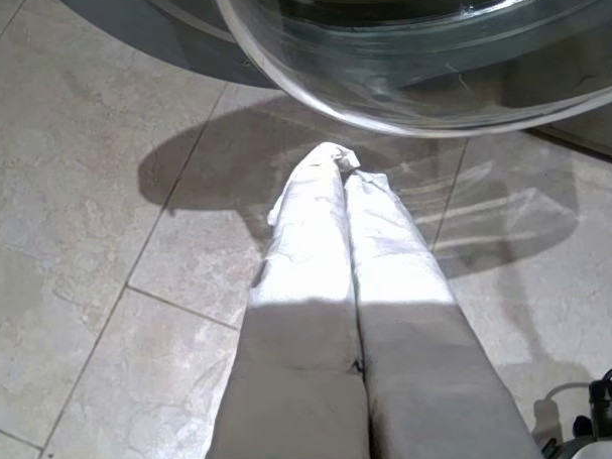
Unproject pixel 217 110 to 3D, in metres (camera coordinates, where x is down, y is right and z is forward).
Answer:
(-0.163, -0.122, 0.893)

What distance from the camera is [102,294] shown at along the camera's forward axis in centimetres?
79.1

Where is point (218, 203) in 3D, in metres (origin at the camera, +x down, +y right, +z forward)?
(-0.034, -0.113, 0.843)

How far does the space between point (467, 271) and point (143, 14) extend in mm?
549

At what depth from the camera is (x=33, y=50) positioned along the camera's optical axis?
0.917 metres

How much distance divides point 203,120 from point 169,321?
279 mm

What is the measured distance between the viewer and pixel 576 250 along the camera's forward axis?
0.838m

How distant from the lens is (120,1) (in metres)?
0.391

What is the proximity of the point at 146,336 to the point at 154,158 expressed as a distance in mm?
237

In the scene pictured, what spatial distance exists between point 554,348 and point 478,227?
171 millimetres

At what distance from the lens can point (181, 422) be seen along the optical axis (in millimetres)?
739

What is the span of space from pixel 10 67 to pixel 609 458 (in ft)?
2.823

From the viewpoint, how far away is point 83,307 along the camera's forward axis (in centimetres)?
78.4

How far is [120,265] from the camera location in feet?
2.642

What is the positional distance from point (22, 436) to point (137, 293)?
203mm

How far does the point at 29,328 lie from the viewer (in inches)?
30.37

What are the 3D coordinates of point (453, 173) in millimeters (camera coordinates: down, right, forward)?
(-75, 193, 872)

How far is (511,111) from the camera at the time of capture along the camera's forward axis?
0.389 meters
